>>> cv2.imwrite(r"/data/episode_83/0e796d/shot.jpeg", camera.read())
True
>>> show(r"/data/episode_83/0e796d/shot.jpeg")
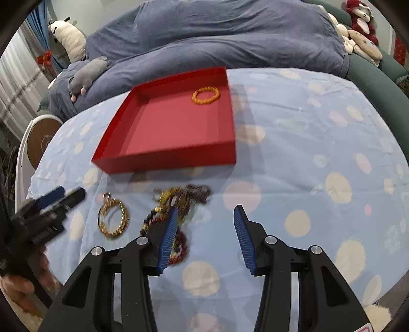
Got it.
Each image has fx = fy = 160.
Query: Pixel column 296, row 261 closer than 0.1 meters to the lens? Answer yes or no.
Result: yes
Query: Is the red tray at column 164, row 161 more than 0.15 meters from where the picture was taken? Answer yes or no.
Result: yes
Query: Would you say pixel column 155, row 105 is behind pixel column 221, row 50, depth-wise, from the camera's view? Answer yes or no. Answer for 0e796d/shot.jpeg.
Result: no
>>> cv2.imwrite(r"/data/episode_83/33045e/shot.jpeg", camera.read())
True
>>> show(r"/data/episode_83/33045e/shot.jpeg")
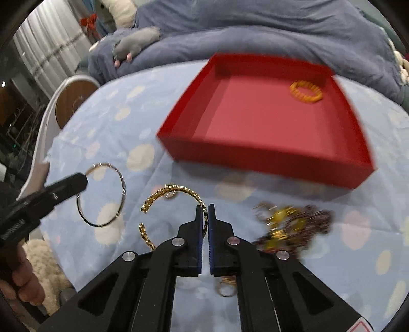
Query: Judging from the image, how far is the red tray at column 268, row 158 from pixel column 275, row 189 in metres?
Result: Somewhere around 0.04 meters.
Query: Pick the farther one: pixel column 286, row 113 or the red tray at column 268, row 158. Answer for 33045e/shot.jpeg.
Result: Pixel column 286, row 113, by depth.
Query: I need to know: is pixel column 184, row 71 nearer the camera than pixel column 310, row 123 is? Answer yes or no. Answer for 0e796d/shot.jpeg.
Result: no
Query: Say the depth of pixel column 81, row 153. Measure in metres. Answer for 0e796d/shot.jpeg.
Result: Maybe 0.33 meters.
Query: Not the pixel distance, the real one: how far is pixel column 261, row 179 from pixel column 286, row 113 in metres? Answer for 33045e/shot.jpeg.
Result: Approximately 0.12 meters.
